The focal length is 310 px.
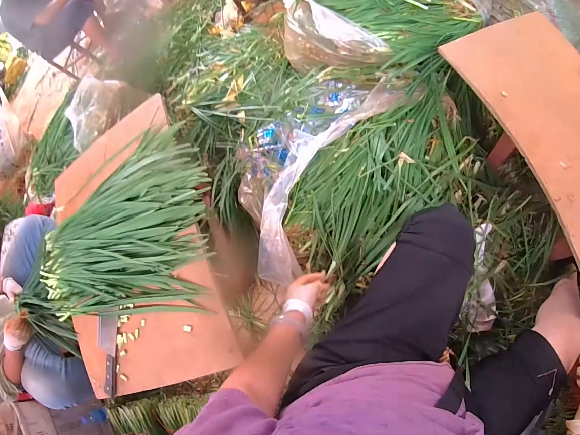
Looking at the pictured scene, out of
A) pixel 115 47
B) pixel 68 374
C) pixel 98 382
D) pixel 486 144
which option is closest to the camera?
pixel 98 382

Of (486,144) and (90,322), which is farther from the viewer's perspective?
(486,144)

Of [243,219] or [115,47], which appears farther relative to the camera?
[115,47]

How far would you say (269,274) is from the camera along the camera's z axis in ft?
2.372

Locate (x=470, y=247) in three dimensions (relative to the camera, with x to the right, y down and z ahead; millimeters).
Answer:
(305, 45, 455)

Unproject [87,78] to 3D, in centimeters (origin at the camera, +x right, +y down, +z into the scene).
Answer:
(-71.9, -52.1, 86.4)

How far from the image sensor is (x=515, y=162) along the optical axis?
63.1 cm

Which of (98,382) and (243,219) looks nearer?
(98,382)

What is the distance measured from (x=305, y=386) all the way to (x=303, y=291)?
188 millimetres

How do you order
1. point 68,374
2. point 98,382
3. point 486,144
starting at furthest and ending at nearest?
point 486,144, point 68,374, point 98,382

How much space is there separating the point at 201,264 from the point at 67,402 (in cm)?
59.7

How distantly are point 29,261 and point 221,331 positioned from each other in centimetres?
81.3

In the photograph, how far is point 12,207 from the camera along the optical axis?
1.360 m

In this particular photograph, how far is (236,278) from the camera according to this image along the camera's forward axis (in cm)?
90.4

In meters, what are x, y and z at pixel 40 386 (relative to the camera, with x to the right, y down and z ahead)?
(-0.640, 0.429, 0.511)

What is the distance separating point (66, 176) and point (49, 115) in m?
1.501

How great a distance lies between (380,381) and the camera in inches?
13.96

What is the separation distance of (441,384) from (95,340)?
678mm

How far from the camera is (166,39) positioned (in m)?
1.188

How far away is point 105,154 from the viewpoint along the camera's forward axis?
67.5cm

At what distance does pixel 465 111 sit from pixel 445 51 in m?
0.264

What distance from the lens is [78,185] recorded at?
66.3cm

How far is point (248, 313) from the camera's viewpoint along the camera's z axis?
903mm
